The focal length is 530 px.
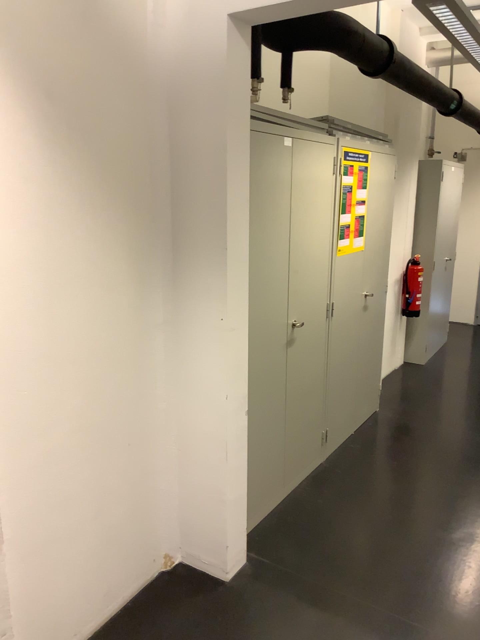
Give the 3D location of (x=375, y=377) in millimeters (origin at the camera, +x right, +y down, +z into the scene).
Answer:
(1026, 487, 4008)

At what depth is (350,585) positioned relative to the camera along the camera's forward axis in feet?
7.27

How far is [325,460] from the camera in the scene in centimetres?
327

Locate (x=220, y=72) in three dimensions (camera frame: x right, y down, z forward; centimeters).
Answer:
(-7, -83, 183)

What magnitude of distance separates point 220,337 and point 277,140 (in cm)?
98

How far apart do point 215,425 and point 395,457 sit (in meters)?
1.65

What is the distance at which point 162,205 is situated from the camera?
201 cm

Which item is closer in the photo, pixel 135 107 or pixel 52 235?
pixel 52 235

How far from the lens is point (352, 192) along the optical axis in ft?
10.5

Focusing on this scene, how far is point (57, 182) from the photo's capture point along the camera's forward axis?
1619 mm

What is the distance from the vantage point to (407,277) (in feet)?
16.2

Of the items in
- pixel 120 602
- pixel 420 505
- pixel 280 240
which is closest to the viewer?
pixel 120 602

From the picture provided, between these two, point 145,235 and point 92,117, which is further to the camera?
point 145,235

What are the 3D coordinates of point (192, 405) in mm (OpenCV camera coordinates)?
(-190, 376, 2174)

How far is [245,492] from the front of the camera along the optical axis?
2482 mm

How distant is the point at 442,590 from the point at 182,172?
1.99 meters

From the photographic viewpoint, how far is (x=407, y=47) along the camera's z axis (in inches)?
170

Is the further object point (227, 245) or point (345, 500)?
point (345, 500)

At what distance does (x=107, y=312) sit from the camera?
1.88 metres

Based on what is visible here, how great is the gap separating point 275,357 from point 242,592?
3.42 feet

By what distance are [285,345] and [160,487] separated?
92cm

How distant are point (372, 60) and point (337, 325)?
1463 mm

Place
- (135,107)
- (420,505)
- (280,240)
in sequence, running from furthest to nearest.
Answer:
(420,505)
(280,240)
(135,107)
